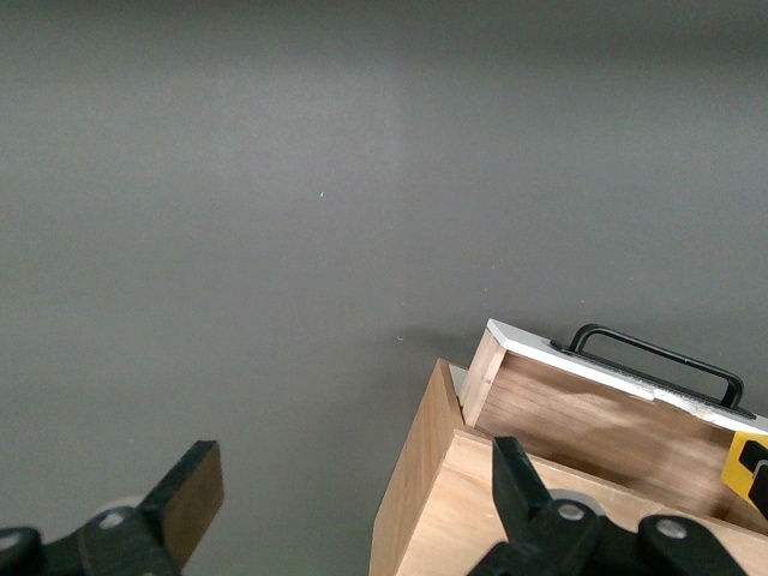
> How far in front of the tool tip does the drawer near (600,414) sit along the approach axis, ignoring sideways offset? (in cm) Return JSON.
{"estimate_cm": 30.4}
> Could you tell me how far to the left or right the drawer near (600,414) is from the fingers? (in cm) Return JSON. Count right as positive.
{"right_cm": 22.8}
